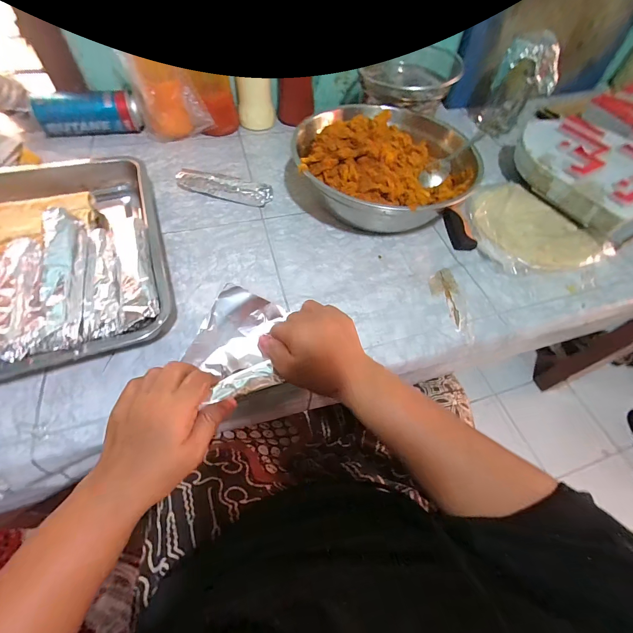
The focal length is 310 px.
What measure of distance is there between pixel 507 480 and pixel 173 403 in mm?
289

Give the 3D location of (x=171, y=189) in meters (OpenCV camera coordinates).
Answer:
(-0.243, -0.213, 0.519)

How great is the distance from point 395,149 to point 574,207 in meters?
0.306

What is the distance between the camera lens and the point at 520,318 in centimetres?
41.1

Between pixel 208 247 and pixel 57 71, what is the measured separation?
456 mm

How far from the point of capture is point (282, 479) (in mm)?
443

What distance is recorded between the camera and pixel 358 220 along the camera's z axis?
0.491 meters

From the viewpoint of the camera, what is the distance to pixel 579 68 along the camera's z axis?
811 millimetres

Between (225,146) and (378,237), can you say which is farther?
(225,146)

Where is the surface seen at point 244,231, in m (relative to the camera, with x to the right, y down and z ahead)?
(-0.111, -0.131, 0.478)

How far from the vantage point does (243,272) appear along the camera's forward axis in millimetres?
435

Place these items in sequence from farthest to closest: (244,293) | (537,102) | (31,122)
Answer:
(537,102)
(31,122)
(244,293)

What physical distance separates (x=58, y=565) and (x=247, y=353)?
0.216 metres

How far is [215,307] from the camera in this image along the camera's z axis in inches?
13.05

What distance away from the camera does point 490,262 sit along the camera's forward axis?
0.464m

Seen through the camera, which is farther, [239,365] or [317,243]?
[317,243]

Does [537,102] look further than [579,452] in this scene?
No

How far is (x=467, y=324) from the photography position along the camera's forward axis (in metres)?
0.404

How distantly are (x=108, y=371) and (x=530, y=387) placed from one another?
1.408m

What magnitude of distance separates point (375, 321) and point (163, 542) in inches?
15.01

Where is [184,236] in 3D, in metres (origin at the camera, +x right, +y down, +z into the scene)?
(-0.199, -0.121, 0.465)

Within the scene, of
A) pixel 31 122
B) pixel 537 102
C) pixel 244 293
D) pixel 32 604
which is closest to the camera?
pixel 32 604

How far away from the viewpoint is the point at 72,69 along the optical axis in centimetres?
54.8
